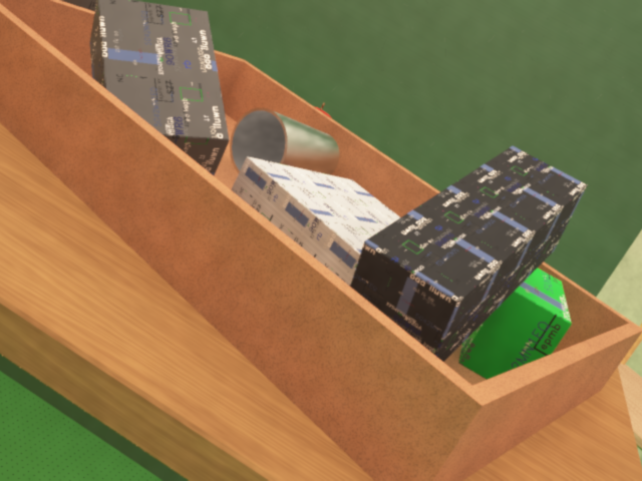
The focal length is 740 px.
Measured from the camera, the box @ (519,328) is 583 mm away.
Out of the cup @ (269,142) and point (472,295), closest to the camera is point (472,295).
The depth at point (636,45) is 1119 mm.
In this image, the depth of point (216,184) is roughly 479 mm.
